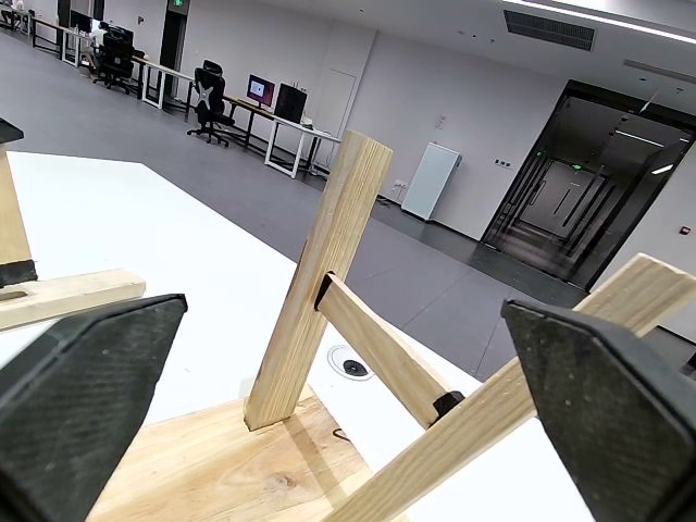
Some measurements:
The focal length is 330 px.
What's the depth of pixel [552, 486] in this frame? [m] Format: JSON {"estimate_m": 0.322}
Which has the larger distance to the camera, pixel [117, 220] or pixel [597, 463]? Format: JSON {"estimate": "pixel [117, 220]"}
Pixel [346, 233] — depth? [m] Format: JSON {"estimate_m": 0.220}
